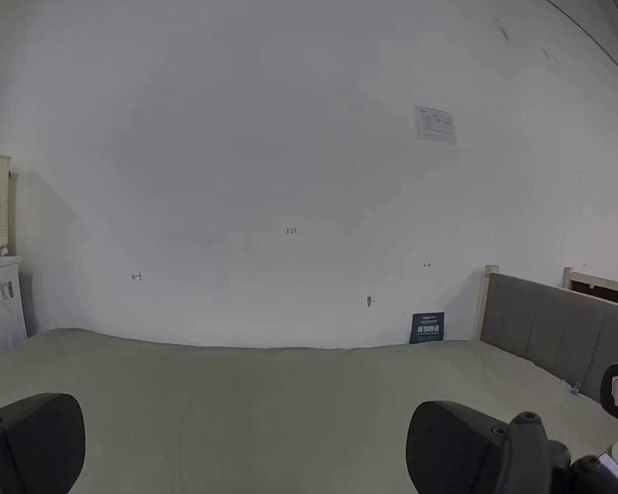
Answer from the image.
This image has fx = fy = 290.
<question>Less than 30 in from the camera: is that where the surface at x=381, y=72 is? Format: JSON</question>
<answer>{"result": false}</answer>
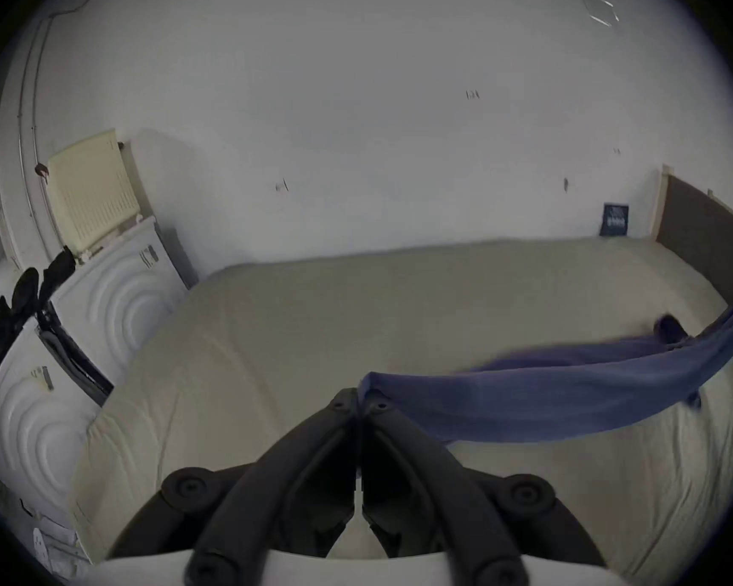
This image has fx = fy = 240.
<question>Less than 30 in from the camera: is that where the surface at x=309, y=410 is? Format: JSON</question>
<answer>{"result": true}</answer>
